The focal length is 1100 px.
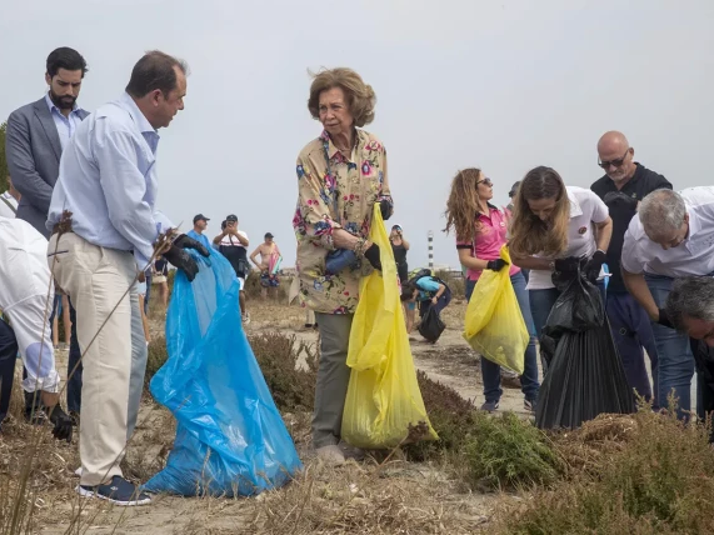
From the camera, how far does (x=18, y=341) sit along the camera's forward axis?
5.54m

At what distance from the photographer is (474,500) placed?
14.9 feet

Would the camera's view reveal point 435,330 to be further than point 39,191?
Yes

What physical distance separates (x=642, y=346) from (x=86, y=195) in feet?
11.5

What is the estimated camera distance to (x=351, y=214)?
5520 mm

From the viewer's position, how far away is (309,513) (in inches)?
156

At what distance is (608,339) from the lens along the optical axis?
5.77 meters

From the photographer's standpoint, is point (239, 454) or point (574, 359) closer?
point (239, 454)

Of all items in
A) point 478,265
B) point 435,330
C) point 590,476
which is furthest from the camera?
point 435,330

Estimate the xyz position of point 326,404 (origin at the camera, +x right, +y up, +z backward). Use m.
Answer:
(-0.15, -0.68, -5.48)

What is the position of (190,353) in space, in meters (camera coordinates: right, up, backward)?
(-0.70, -0.36, -4.67)

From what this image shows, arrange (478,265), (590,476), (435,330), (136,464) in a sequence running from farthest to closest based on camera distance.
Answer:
(435,330) > (478,265) > (136,464) > (590,476)

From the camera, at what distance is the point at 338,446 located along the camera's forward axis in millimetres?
5485

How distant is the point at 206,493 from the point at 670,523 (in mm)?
1939

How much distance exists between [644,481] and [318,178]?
99.0 inches

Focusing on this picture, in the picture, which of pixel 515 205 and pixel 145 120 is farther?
pixel 515 205

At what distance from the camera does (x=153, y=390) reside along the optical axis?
4.52 m

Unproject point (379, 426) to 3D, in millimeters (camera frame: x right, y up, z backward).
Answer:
(108, -762, -5269)

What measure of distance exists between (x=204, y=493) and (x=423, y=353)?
790 centimetres

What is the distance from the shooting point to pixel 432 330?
1266cm

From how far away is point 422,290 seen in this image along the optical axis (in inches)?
522

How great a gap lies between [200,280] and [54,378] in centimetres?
106

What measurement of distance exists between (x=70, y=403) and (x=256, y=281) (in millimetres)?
18331
